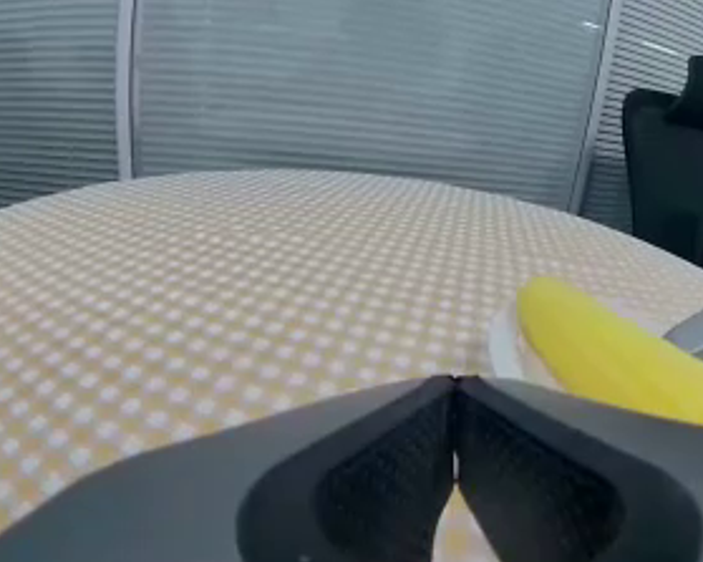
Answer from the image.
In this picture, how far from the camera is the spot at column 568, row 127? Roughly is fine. about 78 cm
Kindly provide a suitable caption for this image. A robotic gripper is poised over a checked tablecloth near a bright yellow object.
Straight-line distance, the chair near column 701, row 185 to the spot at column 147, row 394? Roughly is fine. about 104 cm
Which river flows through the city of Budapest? The Danube flows through Budapest.
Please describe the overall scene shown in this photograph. The photograph looks across a table covered with a yellow and white checked cloth, with a dark gripper in the foreground. A smooth yellow object rests over something white on the right side of the table. Behind the table are panels with horizontal slats resembling blinds, and part of a black chair is visible.
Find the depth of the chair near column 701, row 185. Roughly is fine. about 63 cm
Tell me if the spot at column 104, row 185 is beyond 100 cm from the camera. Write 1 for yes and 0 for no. 0
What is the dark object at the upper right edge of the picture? It appears to be a black office chair, only partly in view.
